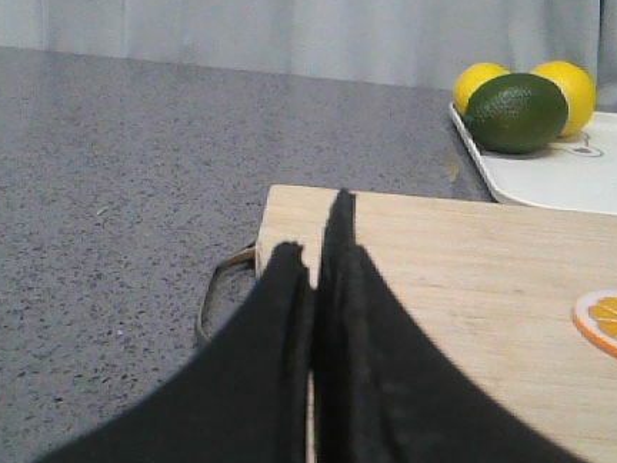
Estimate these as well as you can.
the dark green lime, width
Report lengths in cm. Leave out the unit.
8.0

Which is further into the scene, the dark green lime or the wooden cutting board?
dark green lime

